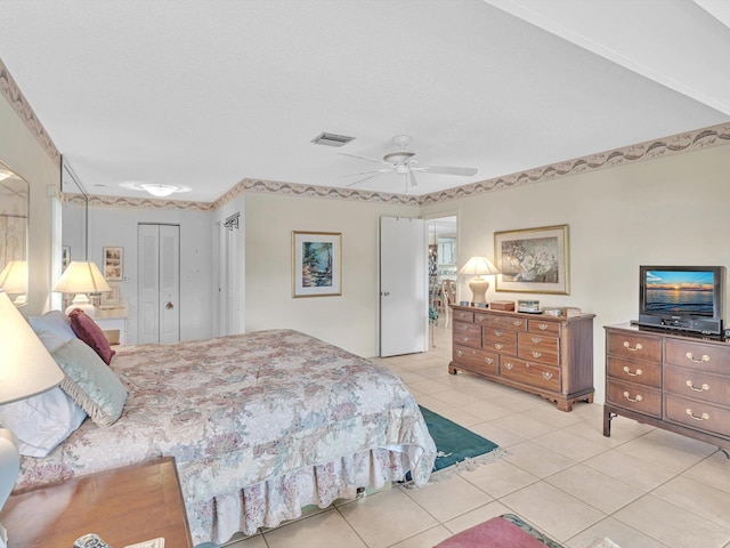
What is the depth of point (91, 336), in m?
2.500
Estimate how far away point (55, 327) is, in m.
2.162
